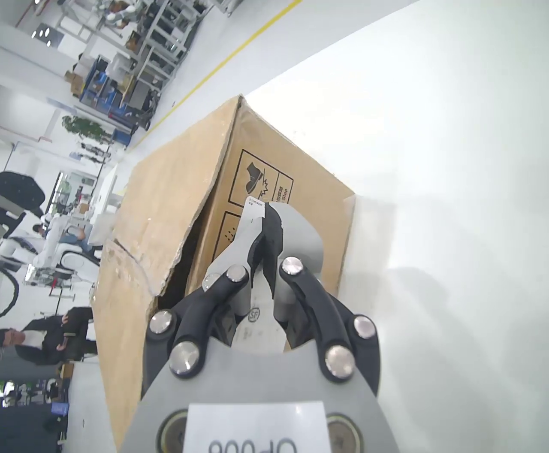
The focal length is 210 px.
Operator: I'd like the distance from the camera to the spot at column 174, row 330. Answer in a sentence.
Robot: The distance from the camera to the spot at column 174, row 330 is 0.06 meters.
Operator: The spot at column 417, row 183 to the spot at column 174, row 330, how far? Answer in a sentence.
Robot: The actual distance between the spot at column 417, row 183 and the spot at column 174, row 330 is close to 0.22 meters.
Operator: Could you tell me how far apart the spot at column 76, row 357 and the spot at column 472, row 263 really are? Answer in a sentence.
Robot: From the spot at column 76, row 357 to the spot at column 472, row 263 it is 2.86 meters.
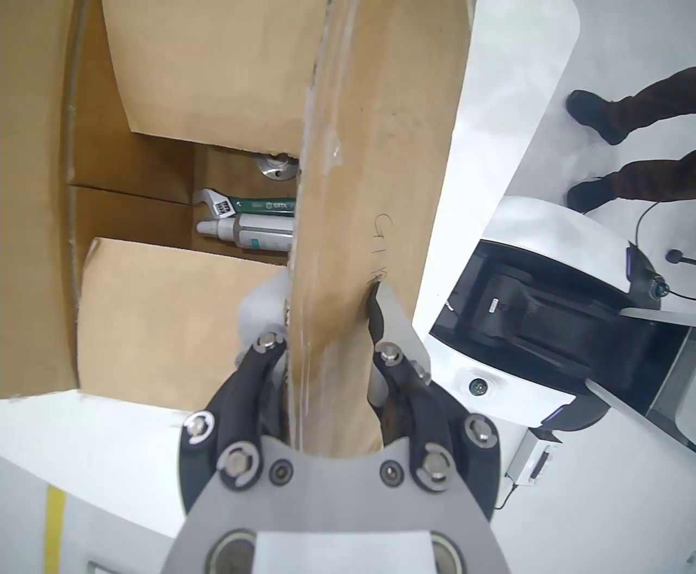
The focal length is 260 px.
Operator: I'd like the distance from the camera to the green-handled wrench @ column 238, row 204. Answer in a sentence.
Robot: The distance from the camera to the green-handled wrench @ column 238, row 204 is 0.30 meters.
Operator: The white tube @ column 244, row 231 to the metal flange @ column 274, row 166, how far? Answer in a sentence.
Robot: The actual distance between the white tube @ column 244, row 231 and the metal flange @ column 274, row 166 is close to 0.08 meters.
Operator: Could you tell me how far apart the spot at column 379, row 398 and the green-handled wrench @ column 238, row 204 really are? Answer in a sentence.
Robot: From the spot at column 379, row 398 to the green-handled wrench @ column 238, row 204 it is 0.28 meters.
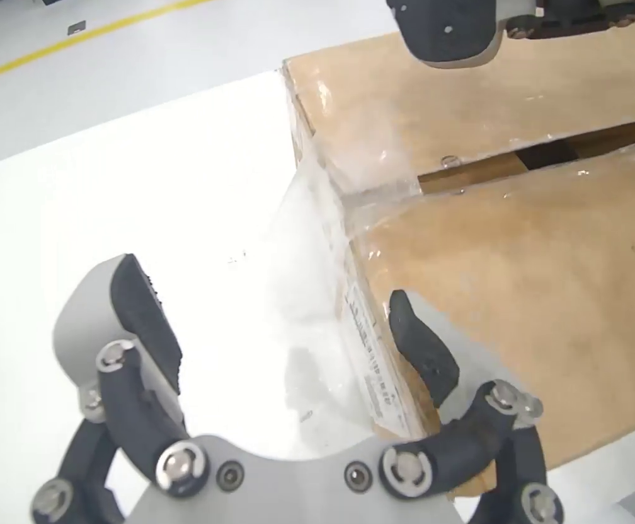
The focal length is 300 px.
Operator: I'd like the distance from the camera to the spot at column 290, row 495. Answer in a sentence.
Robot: The distance from the camera to the spot at column 290, row 495 is 0.06 meters.
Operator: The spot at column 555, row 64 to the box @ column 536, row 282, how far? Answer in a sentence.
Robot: The actual distance between the spot at column 555, row 64 and the box @ column 536, row 282 is close to 0.15 meters.
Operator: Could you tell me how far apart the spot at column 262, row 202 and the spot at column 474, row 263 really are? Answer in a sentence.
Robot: From the spot at column 262, row 202 to the spot at column 474, row 263 it is 0.26 meters.
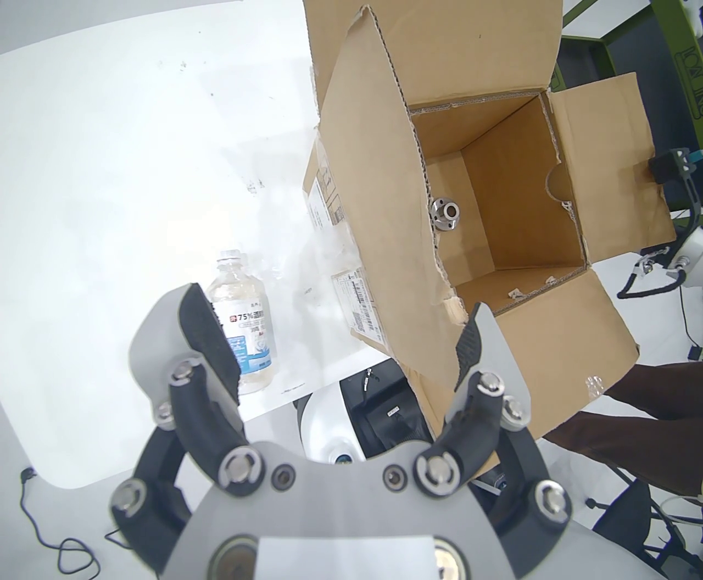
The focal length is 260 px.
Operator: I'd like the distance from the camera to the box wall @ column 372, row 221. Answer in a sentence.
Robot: The distance from the camera to the box wall @ column 372, row 221 is 0.20 meters.
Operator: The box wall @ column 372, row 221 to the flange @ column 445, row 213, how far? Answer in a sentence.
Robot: The actual distance between the box wall @ column 372, row 221 and the flange @ column 445, row 213 is close to 0.28 meters.
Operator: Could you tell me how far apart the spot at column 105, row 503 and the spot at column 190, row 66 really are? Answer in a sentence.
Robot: From the spot at column 105, row 503 to the spot at column 190, row 66 it is 1.29 meters.
